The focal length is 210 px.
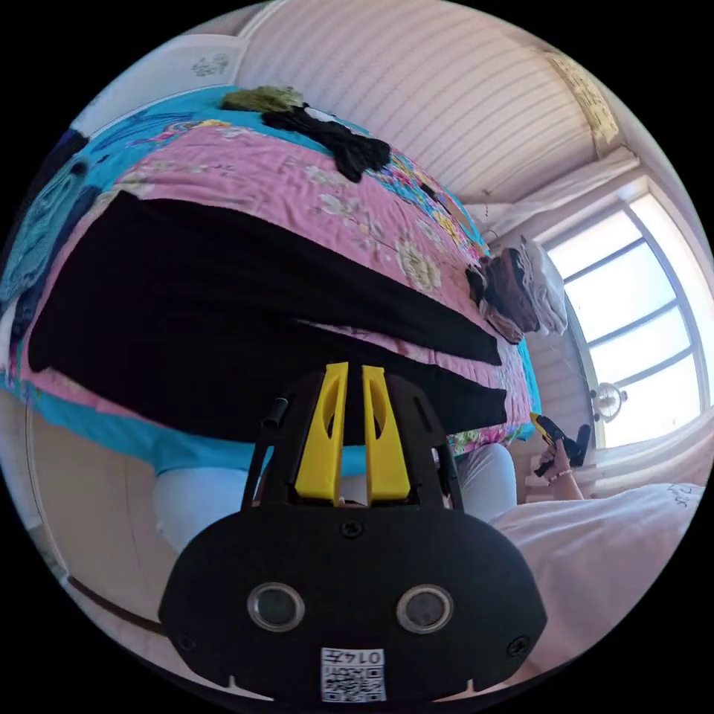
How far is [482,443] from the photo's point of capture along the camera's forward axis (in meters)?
0.55

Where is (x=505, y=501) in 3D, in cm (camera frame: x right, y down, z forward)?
(36.1, 34.1, 38.1)

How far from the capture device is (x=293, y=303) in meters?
0.25

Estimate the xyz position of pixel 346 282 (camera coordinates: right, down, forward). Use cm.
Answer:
(-2.2, -13.1, 31.9)

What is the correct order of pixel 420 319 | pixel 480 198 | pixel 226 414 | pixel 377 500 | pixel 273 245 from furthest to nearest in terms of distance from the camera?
pixel 480 198 > pixel 420 319 > pixel 273 245 > pixel 226 414 > pixel 377 500

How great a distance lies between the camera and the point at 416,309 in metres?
0.43

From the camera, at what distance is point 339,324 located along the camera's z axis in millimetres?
303

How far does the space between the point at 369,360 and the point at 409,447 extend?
245 millimetres

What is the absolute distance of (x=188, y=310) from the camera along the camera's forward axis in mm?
180

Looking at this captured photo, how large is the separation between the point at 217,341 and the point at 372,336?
0.23 meters

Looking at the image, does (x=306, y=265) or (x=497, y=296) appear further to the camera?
(x=497, y=296)

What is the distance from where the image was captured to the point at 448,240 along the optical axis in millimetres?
765

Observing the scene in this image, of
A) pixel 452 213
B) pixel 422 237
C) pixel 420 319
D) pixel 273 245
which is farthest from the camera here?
pixel 452 213

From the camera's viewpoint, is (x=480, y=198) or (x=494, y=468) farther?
(x=480, y=198)

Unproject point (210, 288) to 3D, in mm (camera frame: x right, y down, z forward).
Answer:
(-170, -86, 194)

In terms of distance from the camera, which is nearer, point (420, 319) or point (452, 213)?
point (420, 319)

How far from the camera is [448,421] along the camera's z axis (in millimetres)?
410

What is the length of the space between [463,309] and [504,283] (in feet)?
0.73

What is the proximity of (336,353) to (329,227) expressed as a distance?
0.28 m

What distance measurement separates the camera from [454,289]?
61.8 cm

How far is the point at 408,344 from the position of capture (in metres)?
0.40

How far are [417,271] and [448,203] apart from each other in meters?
1.19

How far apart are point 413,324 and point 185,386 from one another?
0.38m
